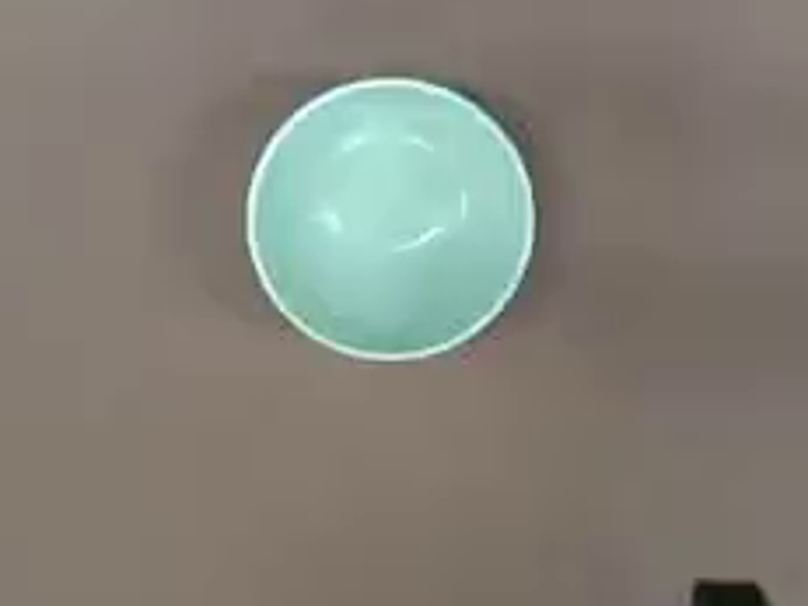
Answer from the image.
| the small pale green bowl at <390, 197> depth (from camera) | 60.6 cm |
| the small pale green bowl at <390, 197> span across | 12.3 cm |
